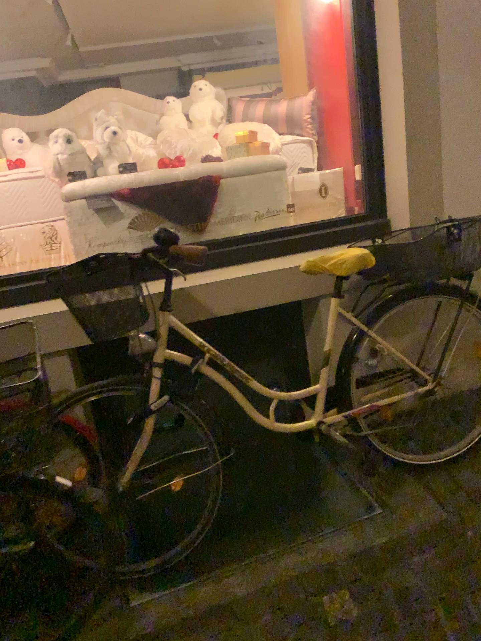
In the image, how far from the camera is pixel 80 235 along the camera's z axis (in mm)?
2164

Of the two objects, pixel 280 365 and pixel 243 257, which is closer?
pixel 243 257

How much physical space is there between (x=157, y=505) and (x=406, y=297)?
1179 millimetres

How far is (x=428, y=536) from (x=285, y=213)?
4.69 ft

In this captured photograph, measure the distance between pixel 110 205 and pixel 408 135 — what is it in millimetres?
1237

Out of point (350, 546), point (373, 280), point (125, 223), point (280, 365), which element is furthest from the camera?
point (280, 365)

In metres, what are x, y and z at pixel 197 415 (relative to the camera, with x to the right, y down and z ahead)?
(-0.15, 0.36, 1.89)

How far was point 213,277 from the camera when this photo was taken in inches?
81.3

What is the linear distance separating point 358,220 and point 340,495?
3.91 ft

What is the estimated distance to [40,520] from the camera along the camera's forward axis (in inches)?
58.5

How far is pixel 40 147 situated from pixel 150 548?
1.60 metres

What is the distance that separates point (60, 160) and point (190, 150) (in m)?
0.53

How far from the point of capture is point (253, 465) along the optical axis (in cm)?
227

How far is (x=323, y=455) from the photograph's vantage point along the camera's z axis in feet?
7.31

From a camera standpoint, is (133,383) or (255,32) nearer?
(133,383)

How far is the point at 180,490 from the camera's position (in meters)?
1.90

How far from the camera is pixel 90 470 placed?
6.78ft

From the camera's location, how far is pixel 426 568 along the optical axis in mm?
1646

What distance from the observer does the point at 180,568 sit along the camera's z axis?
184 cm

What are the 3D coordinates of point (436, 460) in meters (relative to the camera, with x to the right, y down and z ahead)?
(0.76, 0.57, 2.06)

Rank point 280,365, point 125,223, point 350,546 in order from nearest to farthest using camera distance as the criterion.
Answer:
point 350,546 < point 125,223 < point 280,365

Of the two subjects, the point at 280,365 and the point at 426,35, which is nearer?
the point at 426,35

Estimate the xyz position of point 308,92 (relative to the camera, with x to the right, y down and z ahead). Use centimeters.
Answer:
(30, -98, 236)
